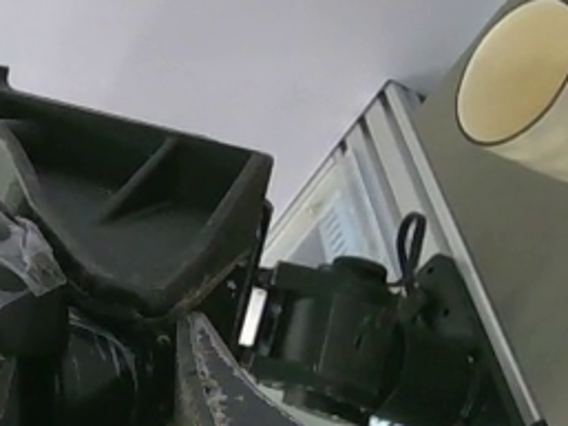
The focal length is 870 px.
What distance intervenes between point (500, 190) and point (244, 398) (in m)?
0.528

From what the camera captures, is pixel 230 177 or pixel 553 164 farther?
pixel 553 164

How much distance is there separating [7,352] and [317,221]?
68.9 centimetres

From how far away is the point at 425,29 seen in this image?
29.66 inches

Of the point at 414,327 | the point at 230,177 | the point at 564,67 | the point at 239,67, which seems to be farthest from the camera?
the point at 239,67

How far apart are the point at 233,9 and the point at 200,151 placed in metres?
0.527

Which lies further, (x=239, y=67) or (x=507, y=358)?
(x=239, y=67)

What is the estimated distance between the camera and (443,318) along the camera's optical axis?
0.601m

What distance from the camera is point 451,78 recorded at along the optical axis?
2.346 feet

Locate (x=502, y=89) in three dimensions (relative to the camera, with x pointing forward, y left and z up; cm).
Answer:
(51.8, -12.1, 7.0)

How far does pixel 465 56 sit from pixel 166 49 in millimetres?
240

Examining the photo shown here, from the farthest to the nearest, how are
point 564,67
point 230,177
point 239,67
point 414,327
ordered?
point 239,67 → point 414,327 → point 564,67 → point 230,177

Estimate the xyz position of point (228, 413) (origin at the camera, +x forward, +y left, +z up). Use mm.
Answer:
(103, 7, -24)

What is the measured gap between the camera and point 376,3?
73.0 cm

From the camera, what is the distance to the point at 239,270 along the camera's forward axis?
185mm

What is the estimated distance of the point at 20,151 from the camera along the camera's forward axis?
7.40 inches

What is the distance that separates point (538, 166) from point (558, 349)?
105 mm

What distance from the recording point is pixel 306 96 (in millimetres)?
783

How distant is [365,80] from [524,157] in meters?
0.300

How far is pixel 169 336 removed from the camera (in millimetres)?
138

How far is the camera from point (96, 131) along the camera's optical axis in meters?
0.208

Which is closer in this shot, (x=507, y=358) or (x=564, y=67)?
(x=564, y=67)

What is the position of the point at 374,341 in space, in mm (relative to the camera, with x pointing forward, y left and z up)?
(495, -48, -71)
